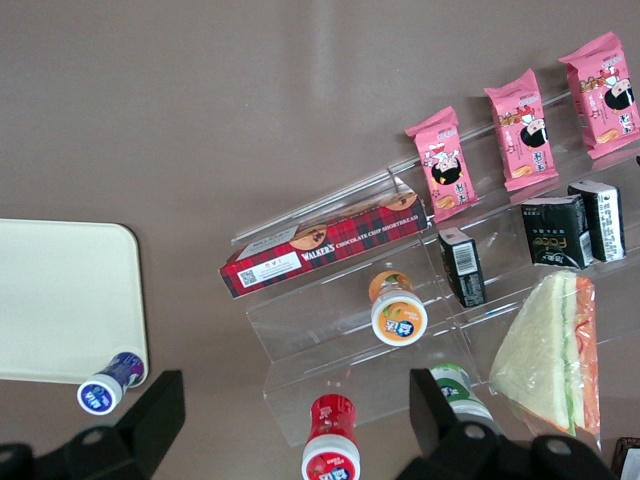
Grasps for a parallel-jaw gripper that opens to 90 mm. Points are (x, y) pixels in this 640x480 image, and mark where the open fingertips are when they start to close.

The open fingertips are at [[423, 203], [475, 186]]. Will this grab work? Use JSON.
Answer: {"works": false, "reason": "blocked"}

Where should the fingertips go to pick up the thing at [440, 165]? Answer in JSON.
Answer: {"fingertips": [[403, 156], [467, 158]]}

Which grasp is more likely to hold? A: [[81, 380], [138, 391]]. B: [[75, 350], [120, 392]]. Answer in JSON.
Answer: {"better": "A", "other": "finger_hits_object"}

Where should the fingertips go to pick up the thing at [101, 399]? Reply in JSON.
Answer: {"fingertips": [[89, 367], [129, 401]]}

